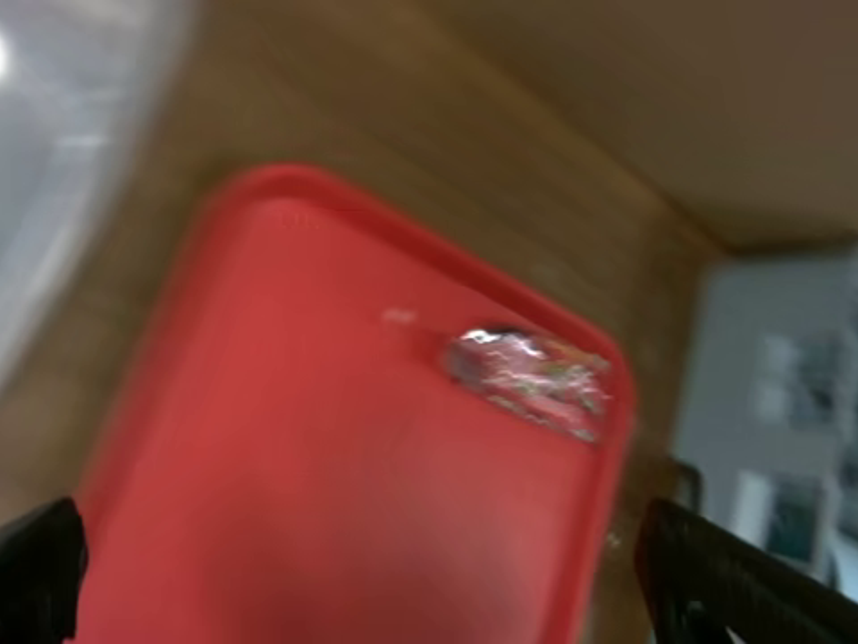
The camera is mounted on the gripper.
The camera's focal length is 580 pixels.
fingers to the red serving tray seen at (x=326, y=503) forward along the gripper's pointing direction = 162 mm
the red serving tray left/right of gripper = left
